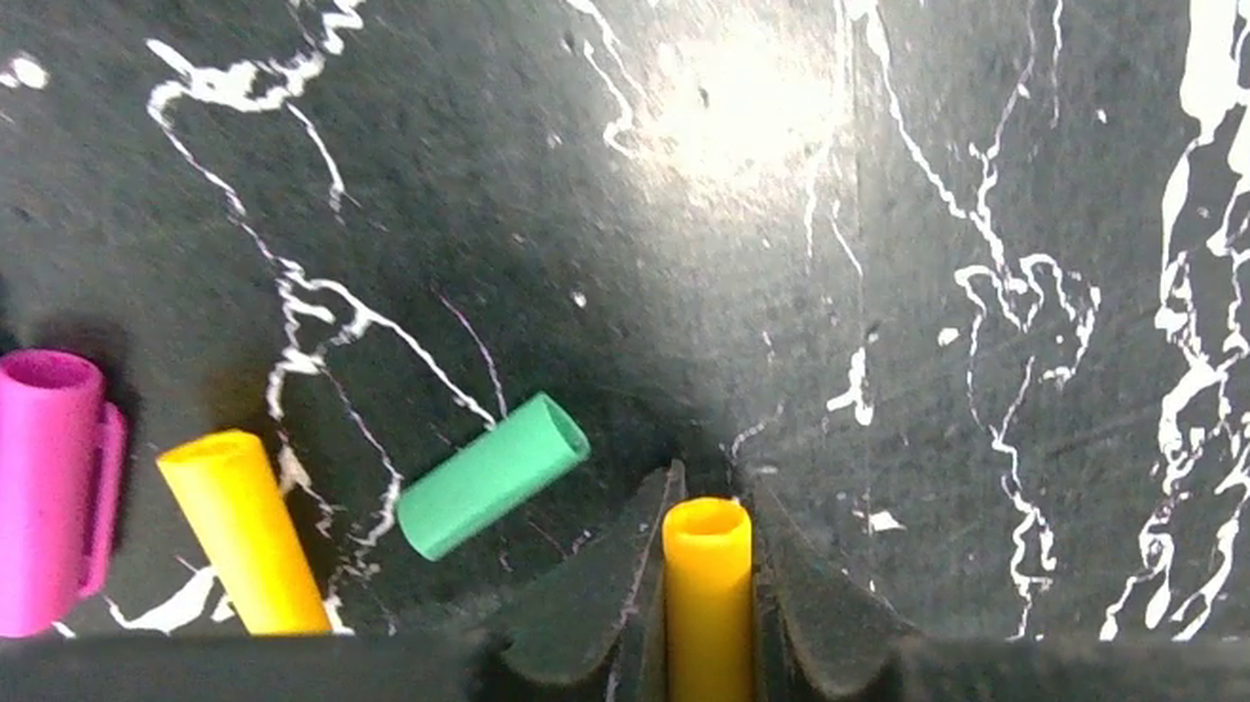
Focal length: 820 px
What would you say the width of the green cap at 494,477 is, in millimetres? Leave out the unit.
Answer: 13
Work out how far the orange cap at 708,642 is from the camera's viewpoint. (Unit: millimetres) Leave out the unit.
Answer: 102
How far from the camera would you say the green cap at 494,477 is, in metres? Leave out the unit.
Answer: 0.128
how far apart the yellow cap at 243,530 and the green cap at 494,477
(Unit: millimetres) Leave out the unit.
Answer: 36
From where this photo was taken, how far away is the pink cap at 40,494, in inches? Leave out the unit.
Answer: 4.2
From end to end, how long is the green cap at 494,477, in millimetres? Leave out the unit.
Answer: 32
